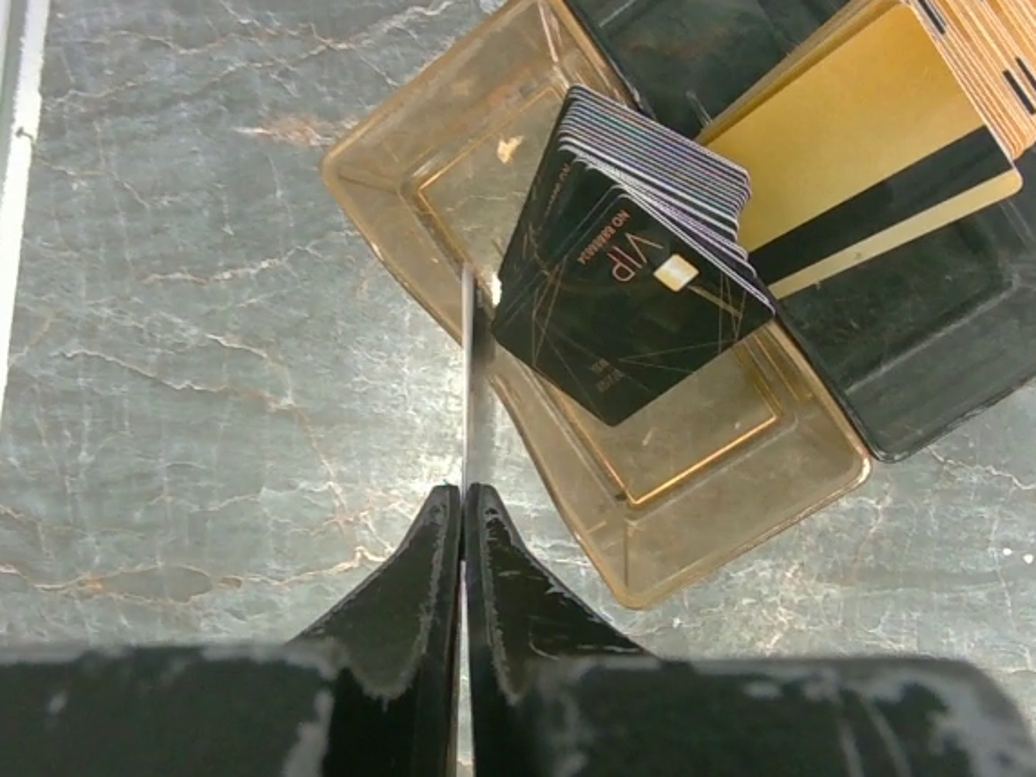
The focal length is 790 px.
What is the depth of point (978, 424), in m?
0.264
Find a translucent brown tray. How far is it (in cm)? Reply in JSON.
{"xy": [683, 484], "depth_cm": 28.5}
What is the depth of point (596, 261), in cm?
22.4
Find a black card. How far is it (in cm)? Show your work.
Location: (634, 296)
Edge pixels: (522, 217), (746, 333)
Span in pixels = sqrt((746 - 522)**2 + (333 - 217)**2) = 252 px
Real span ~ 7.2 cm
Depth = focal length * real span / span in pixels = 790 * 7.2 / 252 = 22.6 cm
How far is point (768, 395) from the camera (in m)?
0.274
